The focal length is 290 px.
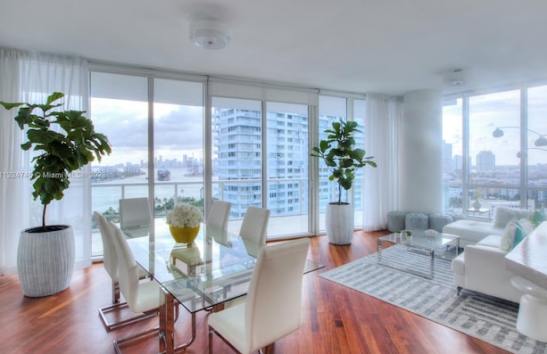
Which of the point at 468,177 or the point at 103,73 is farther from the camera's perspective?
the point at 468,177

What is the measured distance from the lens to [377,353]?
6.76ft

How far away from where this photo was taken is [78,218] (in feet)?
12.0

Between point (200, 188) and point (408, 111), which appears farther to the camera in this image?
point (408, 111)

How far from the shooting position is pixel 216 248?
8.30 feet

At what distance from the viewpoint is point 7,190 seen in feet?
11.0

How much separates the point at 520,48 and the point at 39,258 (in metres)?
5.79

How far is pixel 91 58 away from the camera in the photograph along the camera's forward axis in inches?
144

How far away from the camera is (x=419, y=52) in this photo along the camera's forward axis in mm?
3469

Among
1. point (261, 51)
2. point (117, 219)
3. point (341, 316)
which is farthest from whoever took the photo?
point (117, 219)

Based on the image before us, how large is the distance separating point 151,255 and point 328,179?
3.60 m

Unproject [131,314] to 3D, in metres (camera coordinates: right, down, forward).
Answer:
(-1.28, 1.24, 2.62)

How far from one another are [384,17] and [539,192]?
170 inches

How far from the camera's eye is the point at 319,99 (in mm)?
5414

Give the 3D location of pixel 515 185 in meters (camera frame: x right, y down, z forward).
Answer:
(4.21, 0.14, 4.94)

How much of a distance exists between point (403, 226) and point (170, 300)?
488cm

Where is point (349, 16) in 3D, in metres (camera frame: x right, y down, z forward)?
(0.69, -1.46, 2.60)

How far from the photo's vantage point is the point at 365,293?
301 centimetres

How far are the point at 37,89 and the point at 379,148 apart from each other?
552 centimetres

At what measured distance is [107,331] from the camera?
7.75ft

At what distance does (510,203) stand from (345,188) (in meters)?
2.95

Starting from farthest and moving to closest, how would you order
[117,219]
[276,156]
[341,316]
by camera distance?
[276,156]
[117,219]
[341,316]
